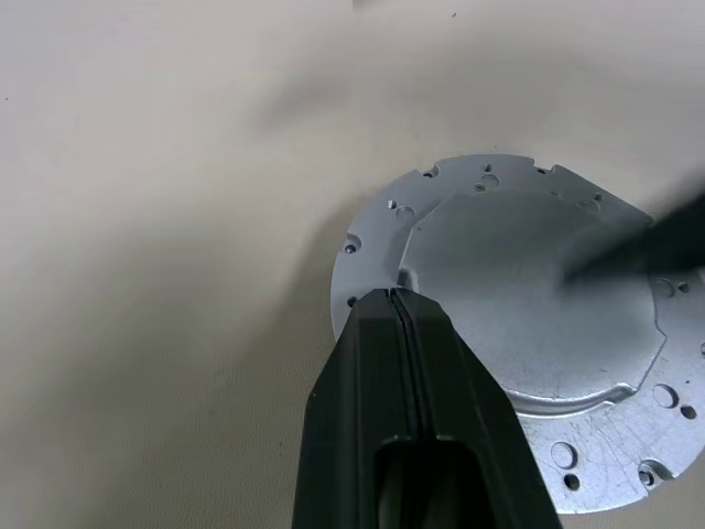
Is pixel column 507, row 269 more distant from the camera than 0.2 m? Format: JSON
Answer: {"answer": false}
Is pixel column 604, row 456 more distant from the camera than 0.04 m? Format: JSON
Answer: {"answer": true}
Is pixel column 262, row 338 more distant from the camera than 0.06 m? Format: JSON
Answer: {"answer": true}
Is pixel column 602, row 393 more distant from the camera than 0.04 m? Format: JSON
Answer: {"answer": true}
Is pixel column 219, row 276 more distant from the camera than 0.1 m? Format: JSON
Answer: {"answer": true}
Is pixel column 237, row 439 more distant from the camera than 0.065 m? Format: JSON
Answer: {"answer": true}
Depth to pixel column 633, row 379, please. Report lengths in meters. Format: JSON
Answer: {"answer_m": 0.10}
